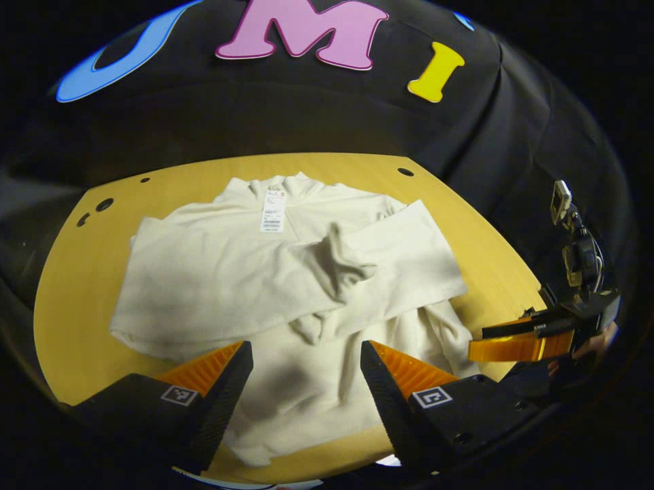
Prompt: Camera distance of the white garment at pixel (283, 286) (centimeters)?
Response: 24.7 cm

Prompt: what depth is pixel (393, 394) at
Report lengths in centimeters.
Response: 7.6 cm

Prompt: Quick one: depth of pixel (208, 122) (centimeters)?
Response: 38.3 cm

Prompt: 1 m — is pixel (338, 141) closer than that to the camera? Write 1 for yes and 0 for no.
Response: 1

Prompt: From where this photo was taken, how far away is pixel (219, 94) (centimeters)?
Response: 32.3 cm

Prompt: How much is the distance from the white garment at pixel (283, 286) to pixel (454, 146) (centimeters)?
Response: 90.6 cm

